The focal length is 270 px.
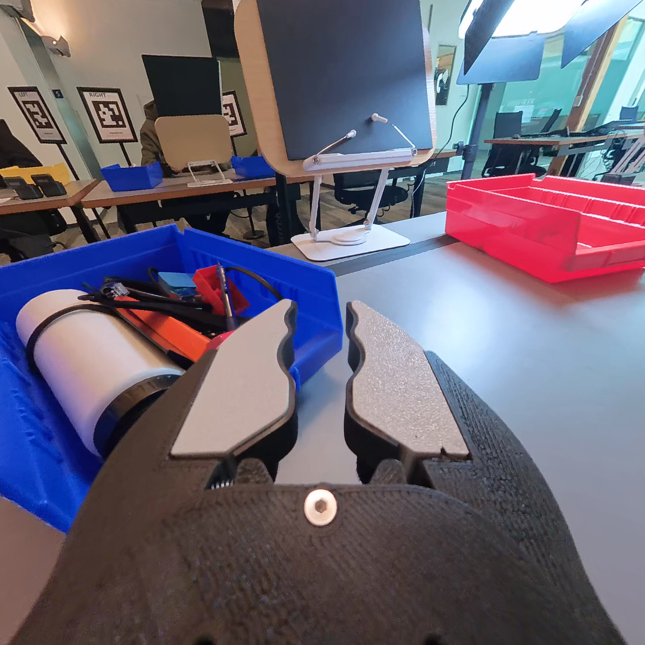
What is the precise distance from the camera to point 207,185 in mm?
1381

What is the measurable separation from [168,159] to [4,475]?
1689 millimetres

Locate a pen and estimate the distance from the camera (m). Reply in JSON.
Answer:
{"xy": [225, 296], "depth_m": 0.286}

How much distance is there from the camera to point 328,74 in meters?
0.426

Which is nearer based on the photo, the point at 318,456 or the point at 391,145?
the point at 318,456

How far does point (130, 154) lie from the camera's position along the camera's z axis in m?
4.023

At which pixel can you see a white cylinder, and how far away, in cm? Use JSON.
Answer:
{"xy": [87, 352], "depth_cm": 19.4}

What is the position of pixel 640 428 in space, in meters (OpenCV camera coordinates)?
(0.247, 0.082, 0.210)

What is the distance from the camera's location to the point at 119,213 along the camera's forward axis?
1.496 meters

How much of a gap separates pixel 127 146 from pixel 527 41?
515.7 centimetres

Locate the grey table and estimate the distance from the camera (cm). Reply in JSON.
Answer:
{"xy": [488, 349], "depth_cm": 29.1}

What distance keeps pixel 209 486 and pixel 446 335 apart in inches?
12.07

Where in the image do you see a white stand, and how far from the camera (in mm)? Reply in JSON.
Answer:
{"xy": [349, 241], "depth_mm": 562}

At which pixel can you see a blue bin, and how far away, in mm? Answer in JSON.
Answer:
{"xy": [310, 289], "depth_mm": 252}

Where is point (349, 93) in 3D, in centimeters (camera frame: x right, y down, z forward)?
(4.5, -37.4, 44.2)

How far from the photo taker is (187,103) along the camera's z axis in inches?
49.22

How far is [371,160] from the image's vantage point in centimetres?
46.0

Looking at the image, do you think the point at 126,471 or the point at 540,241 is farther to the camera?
the point at 540,241

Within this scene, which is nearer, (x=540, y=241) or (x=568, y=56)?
(x=540, y=241)

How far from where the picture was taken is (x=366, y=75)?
44.7cm

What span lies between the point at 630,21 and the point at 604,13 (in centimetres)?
691.1

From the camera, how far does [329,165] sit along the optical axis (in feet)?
1.452
